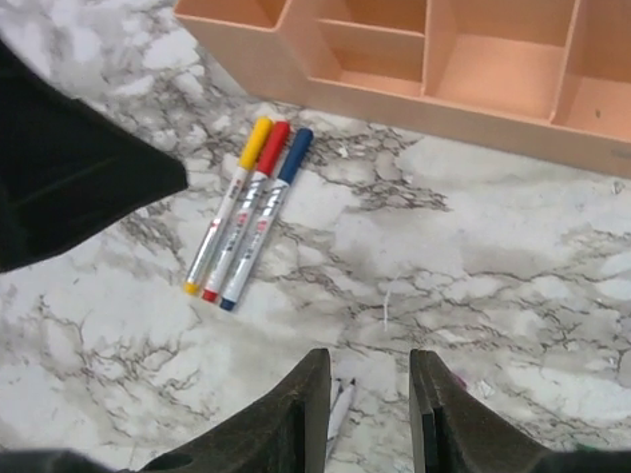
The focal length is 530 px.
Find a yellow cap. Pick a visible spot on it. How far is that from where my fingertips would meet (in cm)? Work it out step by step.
Where the fingertips would meet: pixel (370, 359), depth ~ 14.9 cm
Yellow cap: pixel (262, 128), depth ~ 38.6 cm
Ahead = object depth - fingertip depth = 38.6 - 14.9 = 23.7 cm
Right of the fingertips ~ -9.0 cm
Down from the fingertips ~ -14.1 cm
Distance = sqrt(ahead**2 + right**2 + down**2) = sqrt(23.7**2 + (-9.0)**2 + (-14.1)**2) = 29.0 cm
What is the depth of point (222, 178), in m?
0.40
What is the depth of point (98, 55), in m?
0.47
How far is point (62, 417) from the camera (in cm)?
39.2
